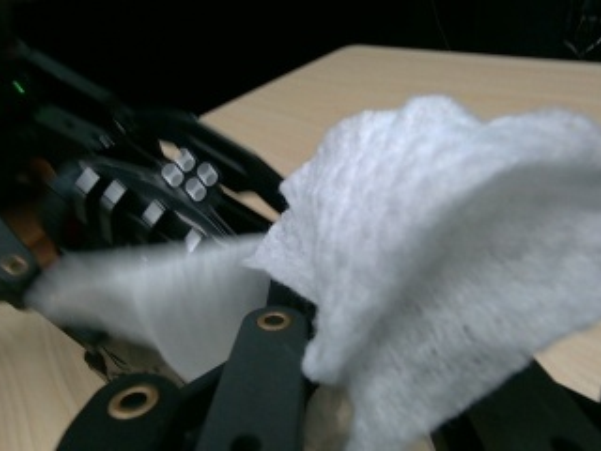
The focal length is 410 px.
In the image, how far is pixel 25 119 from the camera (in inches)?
5.51

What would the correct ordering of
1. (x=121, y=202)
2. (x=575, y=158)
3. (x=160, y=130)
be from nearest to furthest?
(x=575, y=158)
(x=121, y=202)
(x=160, y=130)

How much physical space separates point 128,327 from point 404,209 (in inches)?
3.39

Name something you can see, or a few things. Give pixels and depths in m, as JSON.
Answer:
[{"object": "crumpled white wipe", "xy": [464, 233], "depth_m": 0.058}, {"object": "car", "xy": [145, 188], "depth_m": 0.130}]

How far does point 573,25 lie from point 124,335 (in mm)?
1766

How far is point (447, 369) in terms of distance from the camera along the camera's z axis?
0.059 meters

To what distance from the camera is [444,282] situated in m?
0.061

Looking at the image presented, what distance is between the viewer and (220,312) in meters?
0.101

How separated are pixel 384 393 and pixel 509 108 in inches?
15.00

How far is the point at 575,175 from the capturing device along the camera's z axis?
55 mm

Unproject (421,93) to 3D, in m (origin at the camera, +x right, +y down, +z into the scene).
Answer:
(0.132, -0.144, 0.440)

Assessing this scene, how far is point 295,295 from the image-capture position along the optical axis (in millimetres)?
90

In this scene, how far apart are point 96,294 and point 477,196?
3.85 inches

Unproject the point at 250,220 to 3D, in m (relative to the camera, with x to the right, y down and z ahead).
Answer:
(-0.017, -0.002, 0.142)

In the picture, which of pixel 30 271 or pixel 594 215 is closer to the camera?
pixel 594 215

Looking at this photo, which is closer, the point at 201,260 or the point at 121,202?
the point at 201,260

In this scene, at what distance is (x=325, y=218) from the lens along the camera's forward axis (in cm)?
7.3

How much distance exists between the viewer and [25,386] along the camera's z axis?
9.48 inches
